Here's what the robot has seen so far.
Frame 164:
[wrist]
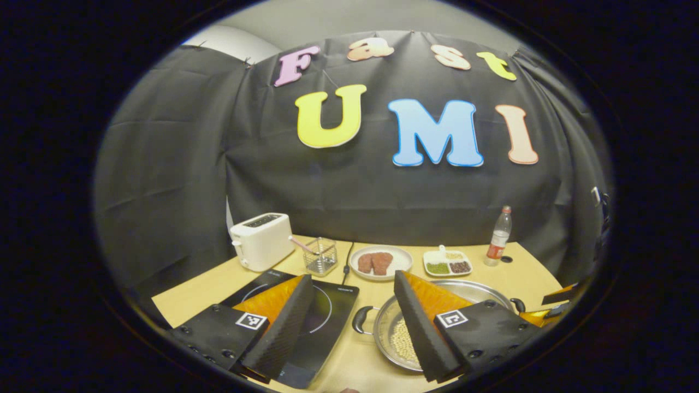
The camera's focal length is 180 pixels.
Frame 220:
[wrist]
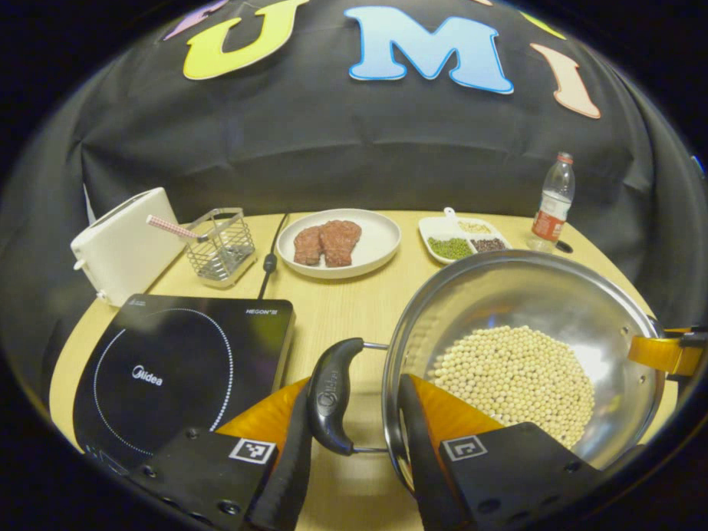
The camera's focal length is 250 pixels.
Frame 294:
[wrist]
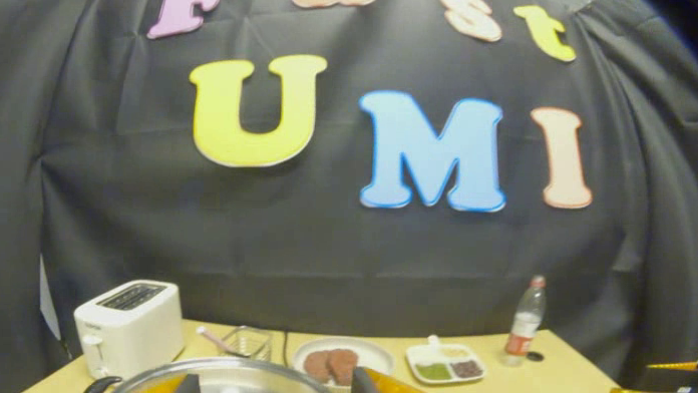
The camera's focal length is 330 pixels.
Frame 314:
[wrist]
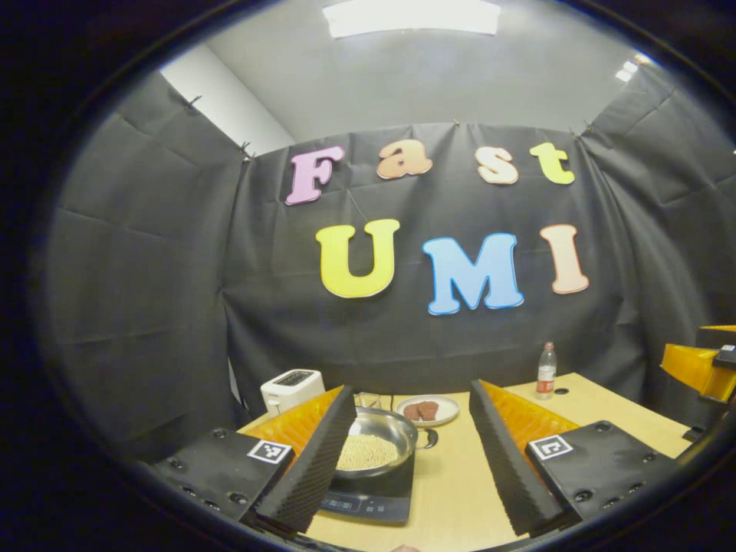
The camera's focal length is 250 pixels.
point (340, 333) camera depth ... 952 mm
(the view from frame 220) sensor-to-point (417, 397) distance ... 106 mm
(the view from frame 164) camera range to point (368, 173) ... 690 mm
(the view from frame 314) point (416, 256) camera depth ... 939 mm
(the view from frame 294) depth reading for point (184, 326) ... 679 mm
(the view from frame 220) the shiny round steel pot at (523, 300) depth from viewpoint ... 205 mm
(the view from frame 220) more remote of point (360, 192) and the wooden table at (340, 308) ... Point (360, 192)
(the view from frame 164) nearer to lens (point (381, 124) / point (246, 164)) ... Point (381, 124)
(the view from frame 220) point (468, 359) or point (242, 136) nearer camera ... Point (468, 359)
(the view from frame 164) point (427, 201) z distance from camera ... 628 mm
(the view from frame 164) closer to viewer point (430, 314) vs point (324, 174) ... Point (430, 314)
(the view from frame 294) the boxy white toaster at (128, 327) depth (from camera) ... 388 mm
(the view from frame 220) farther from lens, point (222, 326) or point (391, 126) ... Point (391, 126)
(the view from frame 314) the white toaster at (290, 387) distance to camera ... 642 mm
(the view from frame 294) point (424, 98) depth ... 800 mm
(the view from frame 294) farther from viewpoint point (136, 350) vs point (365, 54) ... Point (365, 54)
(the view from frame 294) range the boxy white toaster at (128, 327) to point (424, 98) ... 875 mm
